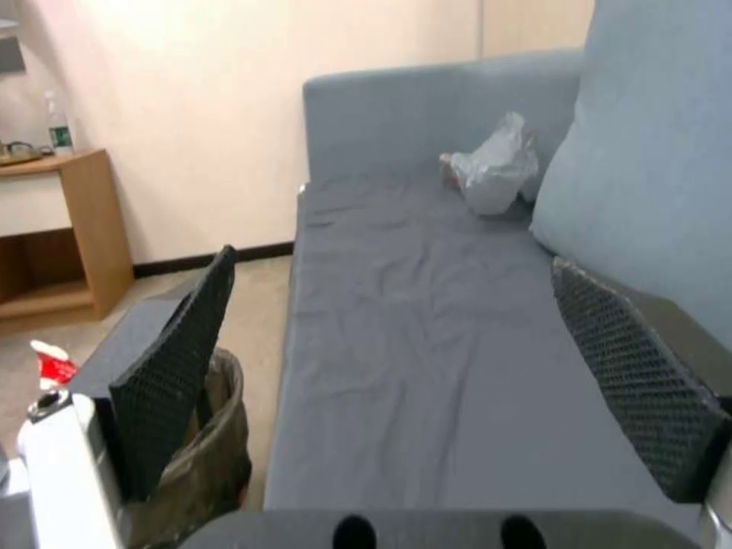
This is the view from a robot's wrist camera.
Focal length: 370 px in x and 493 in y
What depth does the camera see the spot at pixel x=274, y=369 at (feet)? The depth is 3 feet.
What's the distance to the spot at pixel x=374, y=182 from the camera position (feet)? It's roughly 4 feet from the lens.
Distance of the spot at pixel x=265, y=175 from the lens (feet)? About 5 feet.
